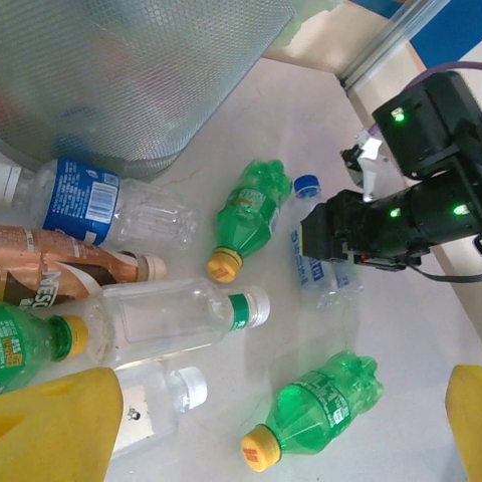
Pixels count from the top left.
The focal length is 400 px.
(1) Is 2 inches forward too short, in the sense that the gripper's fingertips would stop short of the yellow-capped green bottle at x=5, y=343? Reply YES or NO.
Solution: YES
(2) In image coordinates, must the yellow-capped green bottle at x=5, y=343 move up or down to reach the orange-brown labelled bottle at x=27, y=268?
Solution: Up
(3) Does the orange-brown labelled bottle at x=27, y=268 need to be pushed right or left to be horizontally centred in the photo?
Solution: Right
